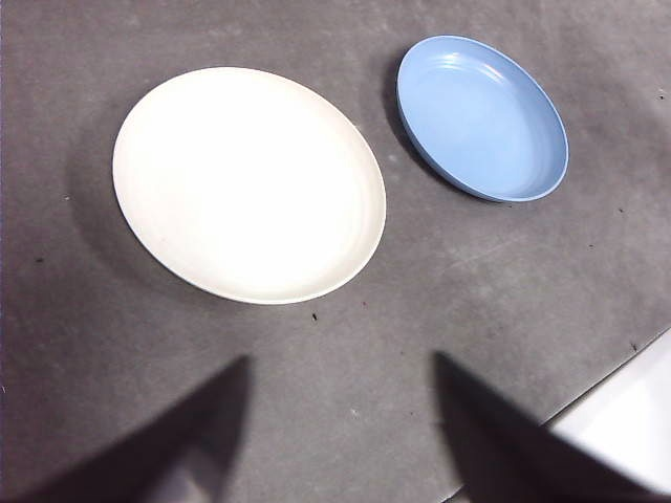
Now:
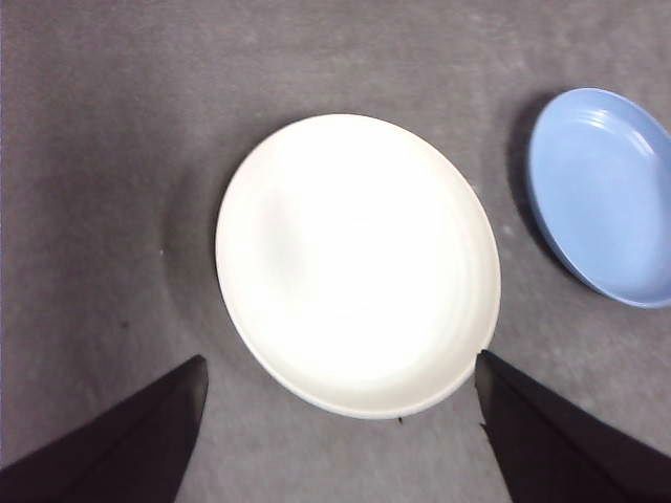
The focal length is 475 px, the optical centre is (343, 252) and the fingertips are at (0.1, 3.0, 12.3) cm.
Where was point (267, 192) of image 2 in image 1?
[161, 136]
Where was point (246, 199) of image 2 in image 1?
[140, 138]
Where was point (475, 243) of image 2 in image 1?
[360, 165]
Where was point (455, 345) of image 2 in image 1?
[353, 246]
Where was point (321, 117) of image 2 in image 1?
[201, 70]
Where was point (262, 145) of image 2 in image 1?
[148, 95]
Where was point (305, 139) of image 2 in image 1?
[190, 90]
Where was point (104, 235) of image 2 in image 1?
[12, 188]
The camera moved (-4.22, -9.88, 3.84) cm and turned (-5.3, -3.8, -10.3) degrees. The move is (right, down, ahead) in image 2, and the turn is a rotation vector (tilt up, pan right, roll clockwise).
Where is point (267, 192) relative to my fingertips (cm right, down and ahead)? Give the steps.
Match in image 1: (161, 136)
Lens distortion: small
With the camera's turn undone = (161, 136) rotated by (5.3, 3.8, 10.3) degrees = (219, 63)
Parallax in y = 63 − 192 = -129 px
Pixels from centre = 63 − 252 = -189 px
Depth = (focal length × move down − pixels from centre × move ahead) / parallax = (475 × (-9.88) − (-189) × 3.84) / (-129) = (-4693 − (-725.76)) / (-129) = -3967.24 / (-129) = 30.8 cm
Right of the camera = (x − centre x) × depth / focal length = (267 − 343) × 30.8 / 475 = -4.9 cm
Down from the camera = (y − centre y) × depth / focal length = (192 − 252) × 30.8 / 475 = -3.9 cm
Offset = (right, down, depth) − fingertips = (-4.9, -3.9, 30.8) − (0.1, 3.0, 12.3) = (-5.0, -6.9, 18.5) cm
Between the fingers? no
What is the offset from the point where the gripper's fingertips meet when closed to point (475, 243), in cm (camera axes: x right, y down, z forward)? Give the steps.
Match in image 1: (360, 165)
Lens distortion: small
With the camera's turn undone = (360, 165) rotated by (5.3, 3.8, 10.3) degrees = (412, 126)
Parallax in y = 126 − 243 = -117 px
Pixels from centre = 126 − 252 = -126 px
Depth = (focal length × move down − pixels from centre × move ahead) / parallax = (475 × (-9.88) − (-126) × 3.84) / (-117) = (-4693 − (-483.84)) / (-117) = -4209.16 / (-117) = 36.0 cm
Right of the camera = (x − centre x) × depth / focal length = (475 − 343) × 36.0 / 475 = 10.0 cm
Down from the camera = (y − centre y) × depth / focal length = (243 − 252) × 36.0 / 475 = -0.7 cm
Offset = (right, down, depth) − fingertips = (10.0, -0.7, 36.0) − (0.1, 3.0, 12.3) = (9.9, -3.7, 23.7) cm
Between the fingers? no
